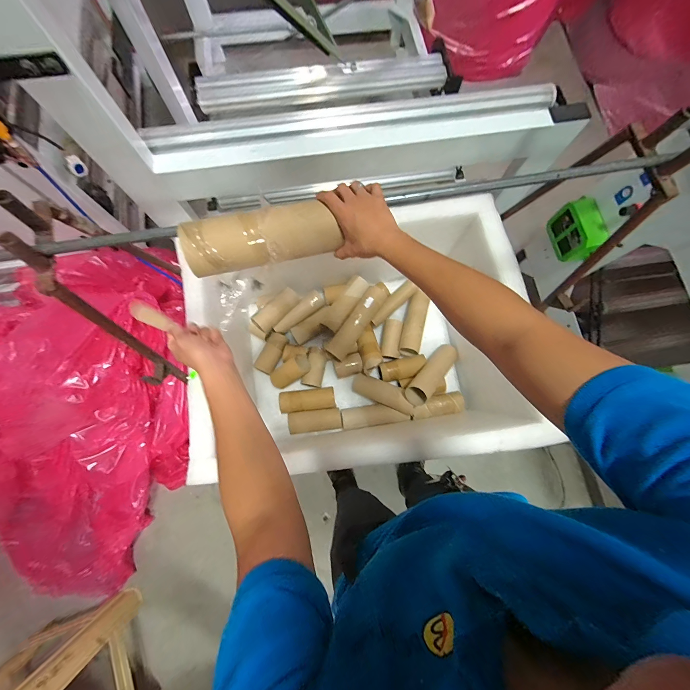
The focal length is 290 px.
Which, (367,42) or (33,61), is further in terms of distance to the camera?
(367,42)

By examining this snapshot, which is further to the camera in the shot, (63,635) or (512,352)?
(63,635)

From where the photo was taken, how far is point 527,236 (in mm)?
1317

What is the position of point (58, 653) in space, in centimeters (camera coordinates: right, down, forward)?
(-82.1, 88.4, 84.0)

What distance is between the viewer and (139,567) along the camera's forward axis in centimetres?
111.6

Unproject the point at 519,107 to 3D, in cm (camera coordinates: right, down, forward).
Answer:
(45.7, -62.1, 76.7)

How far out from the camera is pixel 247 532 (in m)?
0.287

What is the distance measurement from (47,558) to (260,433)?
53.88 inches

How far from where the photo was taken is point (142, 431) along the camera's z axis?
1.049 m

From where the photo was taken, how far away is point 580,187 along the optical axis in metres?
1.010

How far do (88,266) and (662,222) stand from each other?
70.01 inches

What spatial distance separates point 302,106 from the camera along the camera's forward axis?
54.11 inches

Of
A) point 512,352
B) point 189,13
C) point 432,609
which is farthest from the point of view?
point 189,13

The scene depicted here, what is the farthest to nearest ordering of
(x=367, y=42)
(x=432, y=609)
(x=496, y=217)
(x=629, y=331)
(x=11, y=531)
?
1. (x=367, y=42)
2. (x=629, y=331)
3. (x=11, y=531)
4. (x=496, y=217)
5. (x=432, y=609)

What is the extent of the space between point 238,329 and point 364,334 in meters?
0.500

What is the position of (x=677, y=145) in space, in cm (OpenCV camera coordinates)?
(82.8, -49.7, 73.0)

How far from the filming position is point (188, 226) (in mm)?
414

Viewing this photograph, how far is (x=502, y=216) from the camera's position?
2.722 ft

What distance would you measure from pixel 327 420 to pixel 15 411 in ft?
3.485

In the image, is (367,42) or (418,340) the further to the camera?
(367,42)

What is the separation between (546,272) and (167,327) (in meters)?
1.498

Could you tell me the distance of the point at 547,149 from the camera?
804mm

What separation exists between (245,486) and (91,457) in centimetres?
101.6
